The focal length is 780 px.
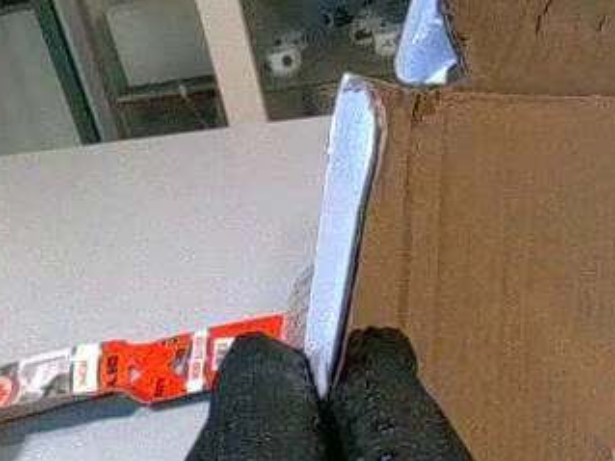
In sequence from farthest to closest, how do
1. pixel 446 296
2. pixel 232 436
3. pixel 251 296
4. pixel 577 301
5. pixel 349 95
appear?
pixel 251 296
pixel 577 301
pixel 446 296
pixel 349 95
pixel 232 436

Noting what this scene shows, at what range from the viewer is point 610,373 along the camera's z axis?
20.2 centimetres

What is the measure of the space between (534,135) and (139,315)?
0.28 metres

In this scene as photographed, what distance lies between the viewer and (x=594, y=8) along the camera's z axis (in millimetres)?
152

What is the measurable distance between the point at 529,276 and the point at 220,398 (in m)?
0.10

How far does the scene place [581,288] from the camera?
17.9 centimetres

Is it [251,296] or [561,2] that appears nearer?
[561,2]

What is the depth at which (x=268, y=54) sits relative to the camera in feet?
3.66

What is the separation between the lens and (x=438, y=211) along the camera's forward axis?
0.416 ft

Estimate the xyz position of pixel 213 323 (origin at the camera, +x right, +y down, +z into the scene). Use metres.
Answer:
(-0.045, 0.044, 0.362)

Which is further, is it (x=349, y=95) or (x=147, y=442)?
(x=147, y=442)

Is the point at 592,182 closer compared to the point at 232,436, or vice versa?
the point at 232,436

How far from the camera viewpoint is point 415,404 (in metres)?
0.08

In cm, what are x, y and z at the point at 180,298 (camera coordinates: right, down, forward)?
(-6.6, 3.5, 39.6)

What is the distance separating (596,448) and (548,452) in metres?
0.03

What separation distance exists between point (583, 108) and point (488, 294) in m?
0.04

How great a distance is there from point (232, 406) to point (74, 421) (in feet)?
0.85

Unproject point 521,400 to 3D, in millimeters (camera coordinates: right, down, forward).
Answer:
(47, 38, 172)

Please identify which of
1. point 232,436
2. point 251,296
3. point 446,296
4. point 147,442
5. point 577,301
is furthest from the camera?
point 251,296

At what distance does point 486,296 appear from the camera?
14.8 cm

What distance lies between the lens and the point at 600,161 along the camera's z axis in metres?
0.17

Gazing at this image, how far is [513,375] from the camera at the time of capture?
0.17m

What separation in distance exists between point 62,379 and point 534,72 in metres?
0.25
